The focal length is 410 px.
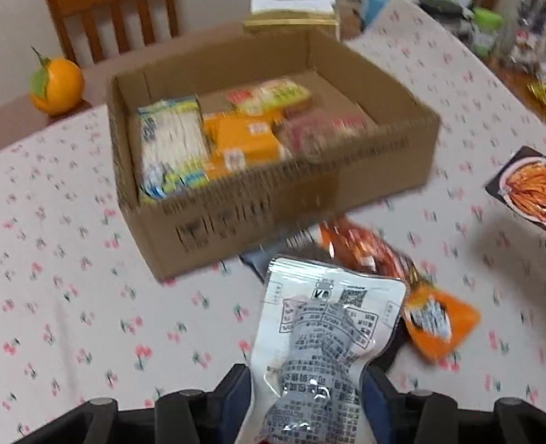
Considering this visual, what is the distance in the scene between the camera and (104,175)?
1.331 feet

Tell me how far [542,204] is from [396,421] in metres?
0.19

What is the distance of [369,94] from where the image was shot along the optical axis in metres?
0.40

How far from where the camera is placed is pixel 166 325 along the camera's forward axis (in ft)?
0.93

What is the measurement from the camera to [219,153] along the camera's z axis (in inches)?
12.95

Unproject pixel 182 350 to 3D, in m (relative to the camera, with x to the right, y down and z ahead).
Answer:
(-0.064, 0.087, 0.268)

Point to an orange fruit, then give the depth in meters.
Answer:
[57,84], 0.478 meters

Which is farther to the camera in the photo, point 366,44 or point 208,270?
point 366,44

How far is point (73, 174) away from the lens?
412 mm

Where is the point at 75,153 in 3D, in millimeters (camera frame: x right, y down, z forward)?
(-232, -86, 440)

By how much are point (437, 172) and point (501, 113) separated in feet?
0.58

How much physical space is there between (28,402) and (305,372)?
23.3 centimetres

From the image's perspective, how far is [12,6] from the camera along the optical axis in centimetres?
92.5

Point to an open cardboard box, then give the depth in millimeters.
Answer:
(285,205), 301 millimeters

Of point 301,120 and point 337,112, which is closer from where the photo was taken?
point 301,120

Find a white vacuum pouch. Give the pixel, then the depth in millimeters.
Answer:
(329, 326), 151 millimeters

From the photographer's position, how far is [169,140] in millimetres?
382

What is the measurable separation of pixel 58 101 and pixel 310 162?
40.3 centimetres

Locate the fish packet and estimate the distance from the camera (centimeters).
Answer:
(541, 188), 21.8 centimeters

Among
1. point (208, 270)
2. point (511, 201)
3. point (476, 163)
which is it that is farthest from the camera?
point (476, 163)

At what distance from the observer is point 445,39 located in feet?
1.71
